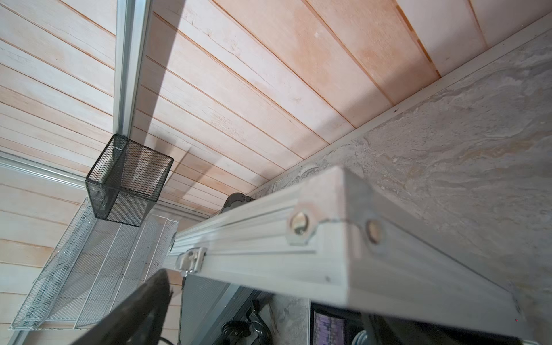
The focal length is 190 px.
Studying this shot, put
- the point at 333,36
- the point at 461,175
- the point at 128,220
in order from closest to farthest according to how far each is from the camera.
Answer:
the point at 461,175, the point at 333,36, the point at 128,220

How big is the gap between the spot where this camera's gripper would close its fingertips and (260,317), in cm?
33.0

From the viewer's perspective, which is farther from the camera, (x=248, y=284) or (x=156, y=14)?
(x=156, y=14)

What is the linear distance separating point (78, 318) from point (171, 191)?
0.403 meters

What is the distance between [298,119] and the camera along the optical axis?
392 mm

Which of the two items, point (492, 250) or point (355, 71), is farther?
point (355, 71)

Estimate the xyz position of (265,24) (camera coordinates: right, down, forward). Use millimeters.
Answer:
(1, -189, 266)

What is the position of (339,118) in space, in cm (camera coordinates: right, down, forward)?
(14.5, -9.4, 37.5)

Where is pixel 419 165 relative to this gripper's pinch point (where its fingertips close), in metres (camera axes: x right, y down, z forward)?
(0.204, -0.057, 0.160)

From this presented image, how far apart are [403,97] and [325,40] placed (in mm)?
161

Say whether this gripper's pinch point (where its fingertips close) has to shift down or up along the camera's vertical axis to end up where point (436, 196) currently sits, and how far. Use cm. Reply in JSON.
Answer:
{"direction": "up", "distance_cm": 2.2}

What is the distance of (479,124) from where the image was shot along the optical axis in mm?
219

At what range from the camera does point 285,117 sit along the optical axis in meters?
0.391

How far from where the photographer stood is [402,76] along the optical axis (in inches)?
11.66

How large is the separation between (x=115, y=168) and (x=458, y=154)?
0.567m

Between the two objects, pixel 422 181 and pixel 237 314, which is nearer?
pixel 422 181

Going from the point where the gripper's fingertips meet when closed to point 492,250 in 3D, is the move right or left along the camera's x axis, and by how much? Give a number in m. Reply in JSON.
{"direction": "right", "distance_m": 0.211}

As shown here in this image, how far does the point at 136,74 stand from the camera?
0.310 meters

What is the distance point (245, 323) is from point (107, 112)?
0.519m

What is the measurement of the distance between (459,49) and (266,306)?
1.633 ft

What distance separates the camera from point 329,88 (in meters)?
0.331

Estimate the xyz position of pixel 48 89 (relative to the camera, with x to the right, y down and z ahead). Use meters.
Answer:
(-0.449, -0.157, 0.399)

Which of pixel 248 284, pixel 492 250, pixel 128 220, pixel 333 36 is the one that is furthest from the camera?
pixel 128 220

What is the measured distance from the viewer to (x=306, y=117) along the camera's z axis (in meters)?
0.386

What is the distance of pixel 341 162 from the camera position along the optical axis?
367 millimetres

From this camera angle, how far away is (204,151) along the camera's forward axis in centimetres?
51.6
